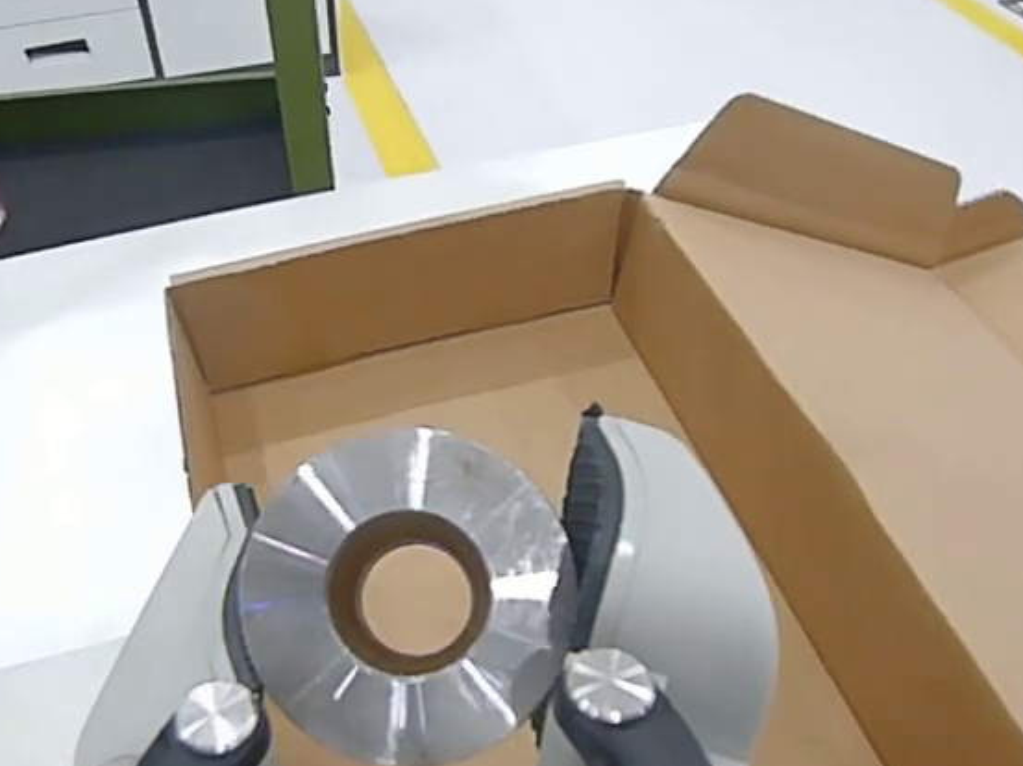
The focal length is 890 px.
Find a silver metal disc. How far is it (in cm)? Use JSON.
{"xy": [452, 687], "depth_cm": 10.4}
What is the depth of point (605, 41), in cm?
183.7
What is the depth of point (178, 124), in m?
0.902
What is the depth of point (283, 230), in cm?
49.6
